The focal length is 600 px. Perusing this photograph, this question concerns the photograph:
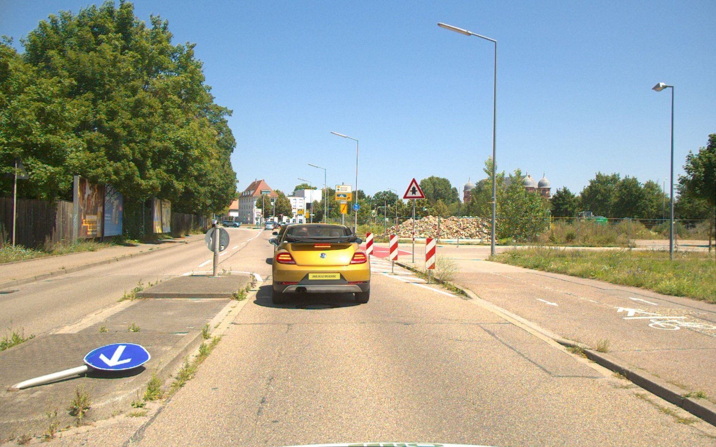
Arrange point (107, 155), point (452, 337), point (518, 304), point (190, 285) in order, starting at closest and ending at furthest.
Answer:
point (452, 337), point (518, 304), point (190, 285), point (107, 155)

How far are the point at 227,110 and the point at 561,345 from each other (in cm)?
6225

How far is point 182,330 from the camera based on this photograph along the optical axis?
8.44m

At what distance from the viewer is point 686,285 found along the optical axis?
39.5ft

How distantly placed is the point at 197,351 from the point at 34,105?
17380 mm

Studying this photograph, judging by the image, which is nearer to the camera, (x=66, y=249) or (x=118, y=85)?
(x=66, y=249)

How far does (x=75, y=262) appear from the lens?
66.3 ft

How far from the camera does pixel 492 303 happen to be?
11356mm

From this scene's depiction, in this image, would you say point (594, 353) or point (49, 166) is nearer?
point (594, 353)

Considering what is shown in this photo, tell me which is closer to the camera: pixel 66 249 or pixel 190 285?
pixel 190 285

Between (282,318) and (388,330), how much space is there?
75.1 inches

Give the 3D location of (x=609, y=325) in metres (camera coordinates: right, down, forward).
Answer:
(3.50, 1.44, 8.58)

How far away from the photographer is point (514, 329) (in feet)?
28.2

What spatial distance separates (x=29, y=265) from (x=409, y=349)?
1591cm

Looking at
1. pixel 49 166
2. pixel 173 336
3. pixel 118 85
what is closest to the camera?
pixel 173 336

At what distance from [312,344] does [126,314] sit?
414 centimetres

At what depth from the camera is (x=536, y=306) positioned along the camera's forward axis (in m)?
10.6

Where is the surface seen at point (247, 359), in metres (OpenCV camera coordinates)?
(-1.29, 1.48, 6.68)

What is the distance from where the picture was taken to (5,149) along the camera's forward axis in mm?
19261

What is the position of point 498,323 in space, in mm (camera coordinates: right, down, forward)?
(2018, 1487, 9065)

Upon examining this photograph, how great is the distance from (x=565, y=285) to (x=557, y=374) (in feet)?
26.1

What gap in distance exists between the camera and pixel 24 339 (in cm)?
750

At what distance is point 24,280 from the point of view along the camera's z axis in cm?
1461
